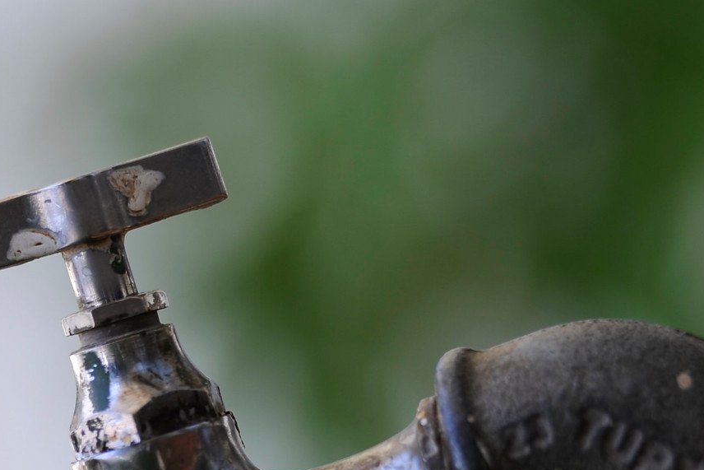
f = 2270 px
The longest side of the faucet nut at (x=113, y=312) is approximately 1.6 centimeters.
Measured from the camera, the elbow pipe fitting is 31.7 centimeters away.
